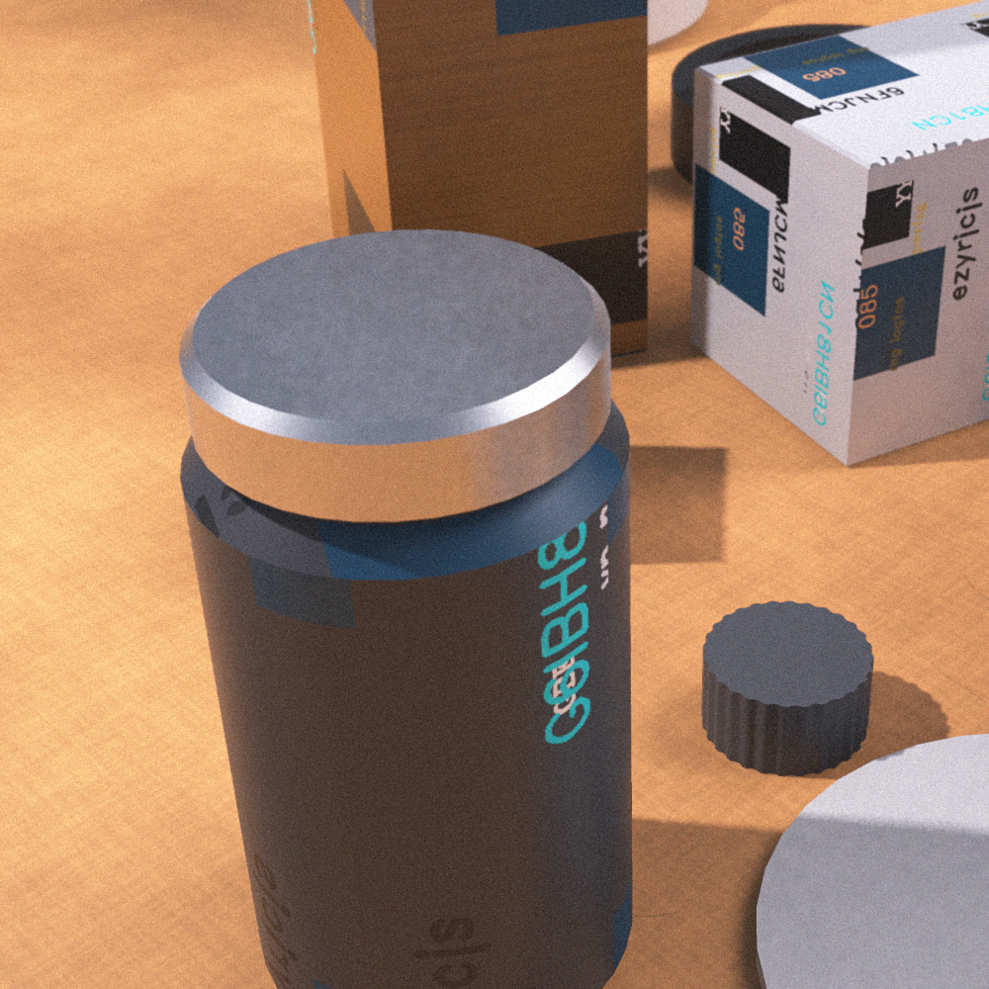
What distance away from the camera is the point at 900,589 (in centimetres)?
36.9

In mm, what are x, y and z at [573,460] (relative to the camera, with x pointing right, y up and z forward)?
(10, 4, 225)

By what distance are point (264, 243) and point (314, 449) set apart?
318 mm

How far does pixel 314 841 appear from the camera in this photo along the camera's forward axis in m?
0.248

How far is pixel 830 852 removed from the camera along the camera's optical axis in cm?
30.3

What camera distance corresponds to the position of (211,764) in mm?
334

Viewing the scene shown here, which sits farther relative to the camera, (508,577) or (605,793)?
(605,793)

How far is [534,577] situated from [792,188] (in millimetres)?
196

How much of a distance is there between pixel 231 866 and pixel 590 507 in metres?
0.120

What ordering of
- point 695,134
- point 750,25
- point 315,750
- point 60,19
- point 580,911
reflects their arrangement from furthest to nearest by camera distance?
1. point 60,19
2. point 750,25
3. point 695,134
4. point 580,911
5. point 315,750

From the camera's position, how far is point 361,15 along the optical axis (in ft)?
1.329

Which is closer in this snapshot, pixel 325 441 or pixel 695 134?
pixel 325 441

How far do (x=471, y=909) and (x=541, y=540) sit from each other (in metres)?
0.060

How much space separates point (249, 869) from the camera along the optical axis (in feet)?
0.896

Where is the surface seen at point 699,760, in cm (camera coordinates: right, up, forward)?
(3.8, -4.9, 32.9)

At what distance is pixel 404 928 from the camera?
25.3 centimetres

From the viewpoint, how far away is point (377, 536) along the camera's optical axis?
22.0 centimetres

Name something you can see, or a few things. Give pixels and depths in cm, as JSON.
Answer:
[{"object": "cap", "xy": [786, 687], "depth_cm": 31.9}]
